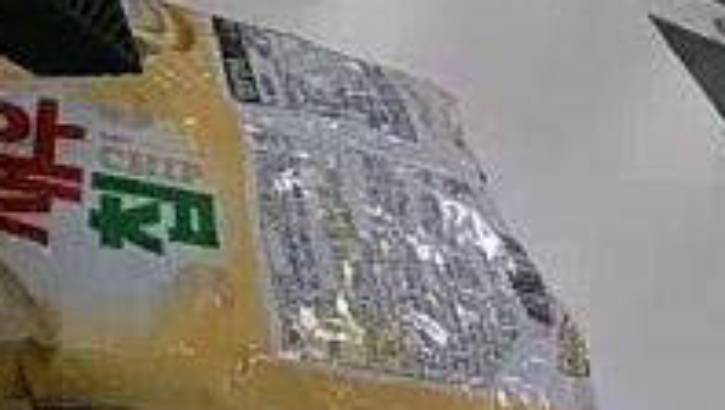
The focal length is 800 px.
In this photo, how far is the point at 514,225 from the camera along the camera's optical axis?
1.203 ft

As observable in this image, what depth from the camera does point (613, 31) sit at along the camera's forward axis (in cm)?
62.0

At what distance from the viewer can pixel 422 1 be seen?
49.9 cm

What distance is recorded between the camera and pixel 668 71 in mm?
603

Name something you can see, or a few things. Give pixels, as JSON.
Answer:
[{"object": "bag", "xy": [357, 232]}]

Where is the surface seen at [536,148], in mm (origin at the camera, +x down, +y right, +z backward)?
(-31, 95, -430)

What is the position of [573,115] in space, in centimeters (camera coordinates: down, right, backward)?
(-5.4, 12.8, -47.9)

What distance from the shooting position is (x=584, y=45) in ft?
1.854

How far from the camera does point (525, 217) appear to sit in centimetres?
37.4

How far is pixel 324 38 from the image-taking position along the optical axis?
1.370ft

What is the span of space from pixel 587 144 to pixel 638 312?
131 mm

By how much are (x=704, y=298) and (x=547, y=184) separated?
9.8 cm

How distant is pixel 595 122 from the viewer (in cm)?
48.3
